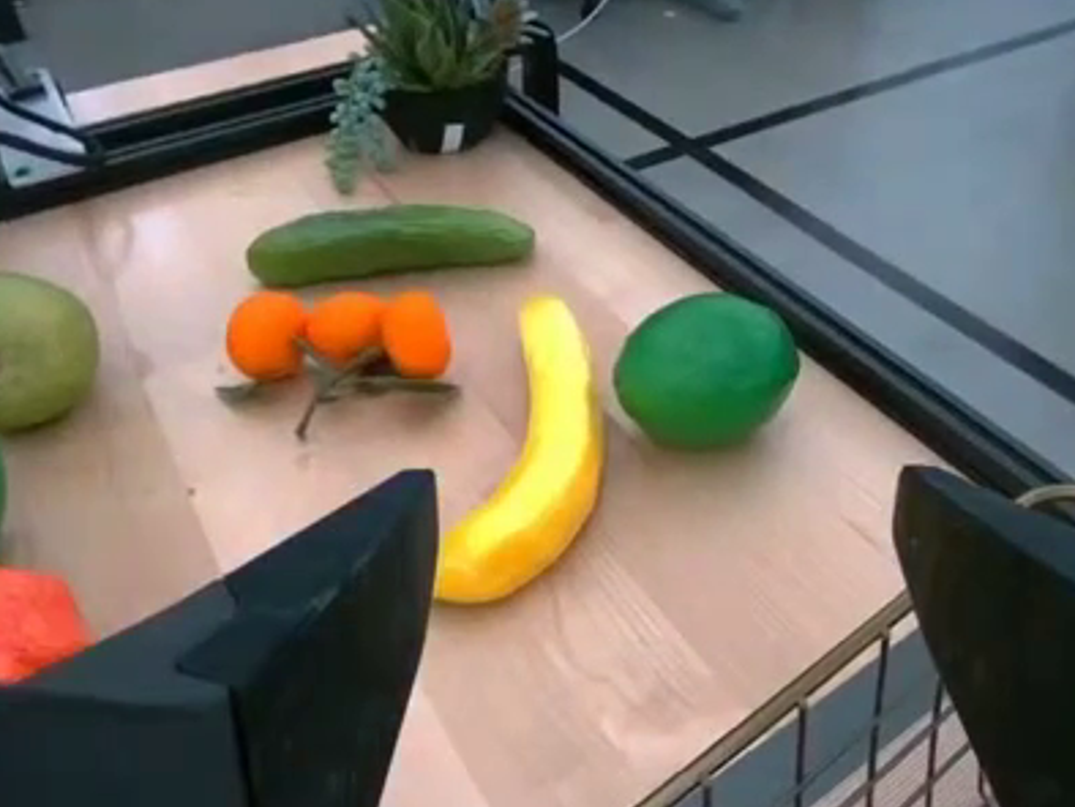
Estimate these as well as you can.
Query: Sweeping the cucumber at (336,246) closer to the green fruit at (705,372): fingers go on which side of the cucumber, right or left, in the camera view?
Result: left
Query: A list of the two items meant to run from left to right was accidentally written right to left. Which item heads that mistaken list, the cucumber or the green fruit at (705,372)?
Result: the green fruit
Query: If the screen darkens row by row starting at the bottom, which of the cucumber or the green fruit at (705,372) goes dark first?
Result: the green fruit
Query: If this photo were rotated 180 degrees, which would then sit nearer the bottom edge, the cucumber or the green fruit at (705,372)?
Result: the cucumber
